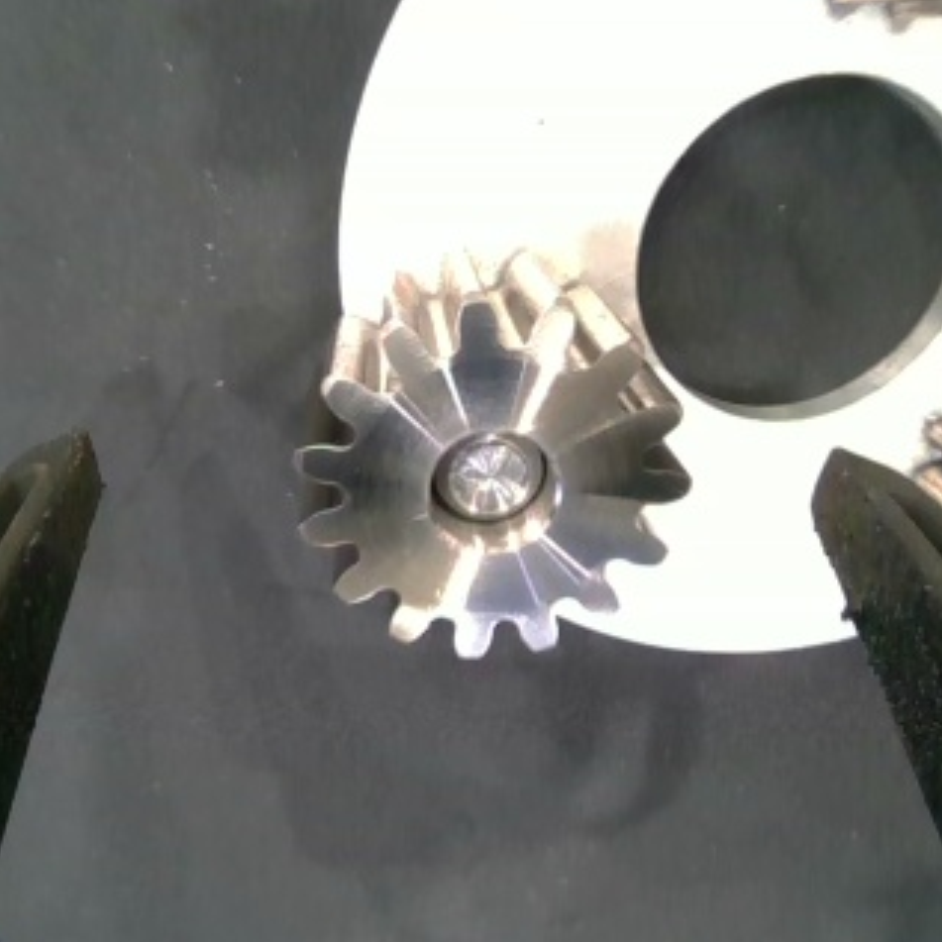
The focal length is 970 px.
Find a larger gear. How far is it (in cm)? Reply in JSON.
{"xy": [488, 456], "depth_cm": 11.4}
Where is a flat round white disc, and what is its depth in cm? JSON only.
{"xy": [527, 173], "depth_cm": 14.1}
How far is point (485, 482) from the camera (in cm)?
11.6
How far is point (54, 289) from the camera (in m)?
0.152
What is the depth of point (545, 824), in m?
0.200
